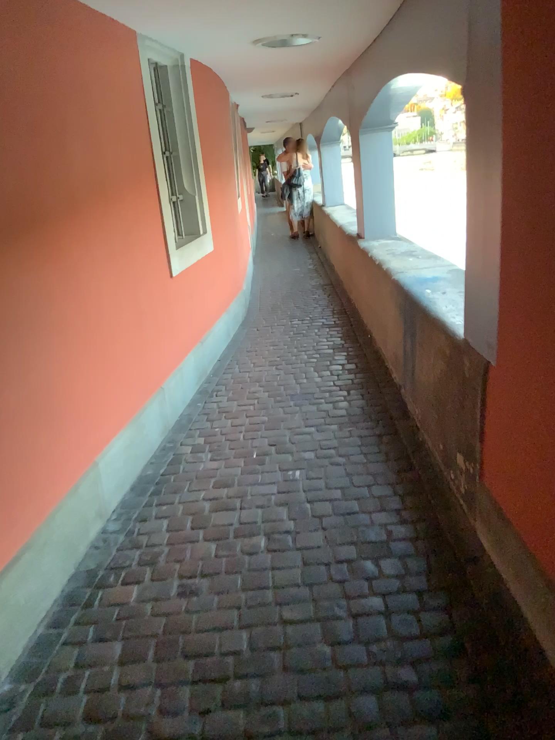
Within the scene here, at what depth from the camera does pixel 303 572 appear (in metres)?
2.06

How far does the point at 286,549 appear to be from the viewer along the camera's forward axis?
2193 millimetres

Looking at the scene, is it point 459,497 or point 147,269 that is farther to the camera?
point 147,269

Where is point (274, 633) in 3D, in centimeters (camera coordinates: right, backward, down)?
(0, -181, 80)

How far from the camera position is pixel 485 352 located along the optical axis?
205 centimetres

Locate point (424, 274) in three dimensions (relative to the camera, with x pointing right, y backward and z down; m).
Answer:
(0.79, -3.27, -0.46)

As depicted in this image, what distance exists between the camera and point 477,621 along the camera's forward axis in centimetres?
177

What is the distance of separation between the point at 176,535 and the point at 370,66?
289cm

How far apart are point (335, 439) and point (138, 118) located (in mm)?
1875

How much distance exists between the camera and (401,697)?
1.56m

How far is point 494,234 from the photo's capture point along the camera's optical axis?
6.13 feet

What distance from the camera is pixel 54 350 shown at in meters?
2.15

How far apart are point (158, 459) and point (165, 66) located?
7.35 ft

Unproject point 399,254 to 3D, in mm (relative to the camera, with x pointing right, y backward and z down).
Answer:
(828, -4145, -725)

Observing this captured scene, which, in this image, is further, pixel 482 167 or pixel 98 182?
pixel 98 182

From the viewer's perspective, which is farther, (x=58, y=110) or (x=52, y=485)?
(x=58, y=110)

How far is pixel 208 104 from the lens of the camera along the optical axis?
4.41 m

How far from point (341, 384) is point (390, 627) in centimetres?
200

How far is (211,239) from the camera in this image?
14.4ft

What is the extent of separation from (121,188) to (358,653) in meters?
2.17

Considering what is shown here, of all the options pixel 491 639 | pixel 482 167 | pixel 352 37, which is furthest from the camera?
pixel 352 37

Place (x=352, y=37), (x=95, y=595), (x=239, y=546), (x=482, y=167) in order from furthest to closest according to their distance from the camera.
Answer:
(x=352, y=37) > (x=239, y=546) > (x=95, y=595) > (x=482, y=167)

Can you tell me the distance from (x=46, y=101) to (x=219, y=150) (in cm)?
273
